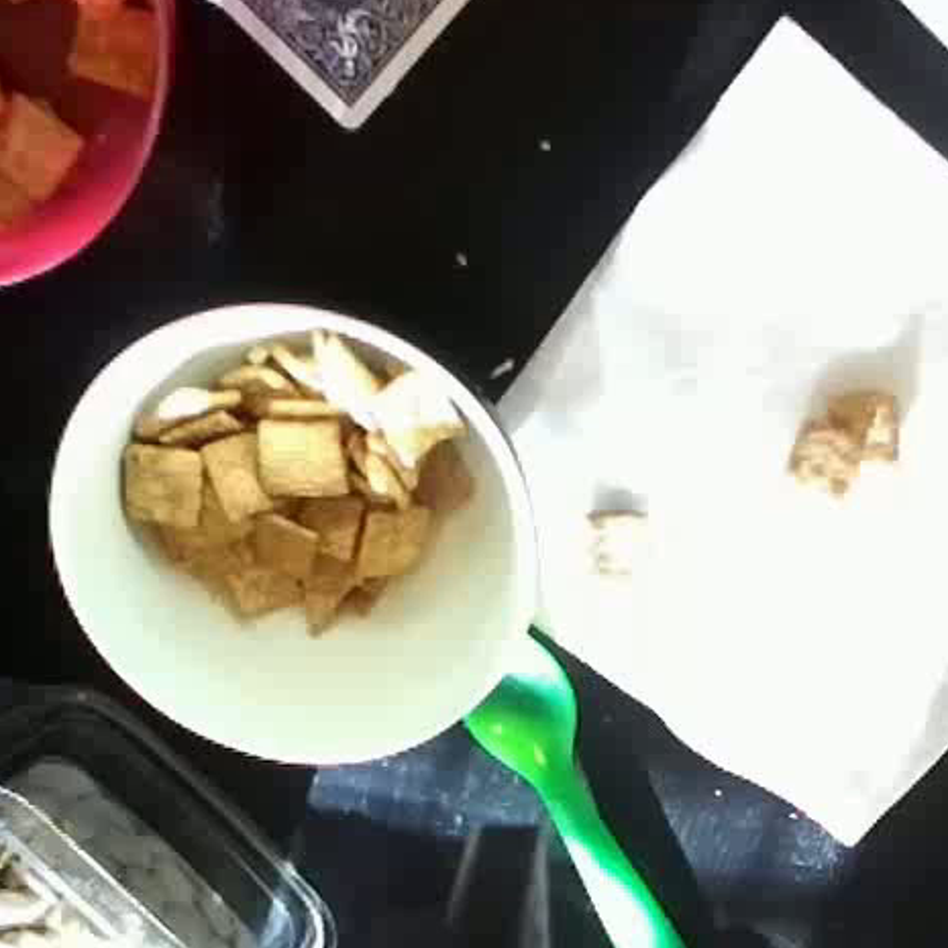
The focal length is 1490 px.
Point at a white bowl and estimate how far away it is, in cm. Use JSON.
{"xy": [314, 702], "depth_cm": 38.8}
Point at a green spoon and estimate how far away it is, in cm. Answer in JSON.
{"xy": [524, 716], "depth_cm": 43.7}
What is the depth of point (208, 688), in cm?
38.0
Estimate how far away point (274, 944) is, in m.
0.475
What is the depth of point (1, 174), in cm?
36.9
